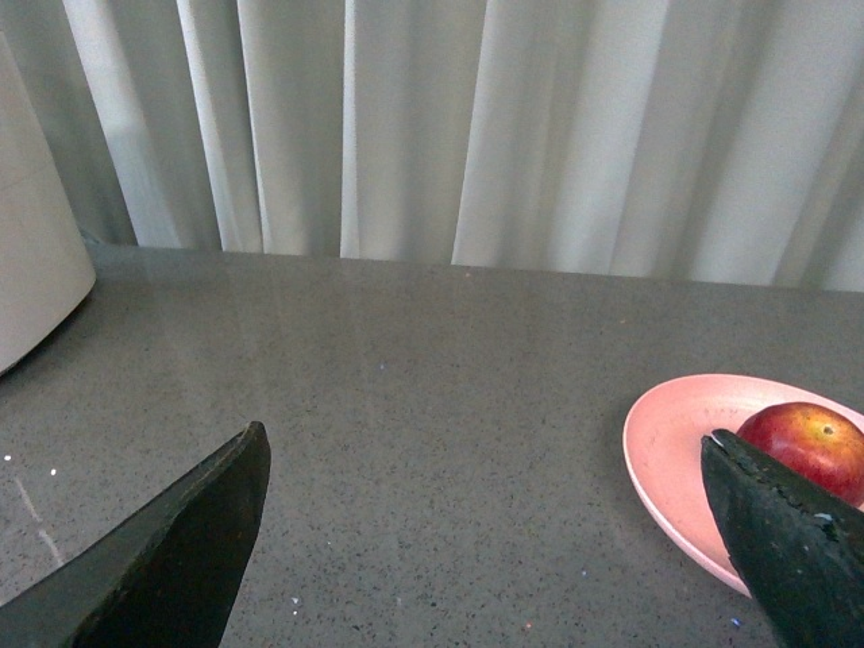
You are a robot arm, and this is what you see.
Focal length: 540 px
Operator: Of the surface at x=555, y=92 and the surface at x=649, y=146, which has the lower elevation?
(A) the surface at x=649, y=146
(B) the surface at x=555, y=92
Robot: A
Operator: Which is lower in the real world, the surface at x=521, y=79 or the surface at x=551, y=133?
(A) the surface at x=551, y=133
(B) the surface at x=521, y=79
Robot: A
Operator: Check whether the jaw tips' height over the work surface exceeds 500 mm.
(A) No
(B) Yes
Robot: A
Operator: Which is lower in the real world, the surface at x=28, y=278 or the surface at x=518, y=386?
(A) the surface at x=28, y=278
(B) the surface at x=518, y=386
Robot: B
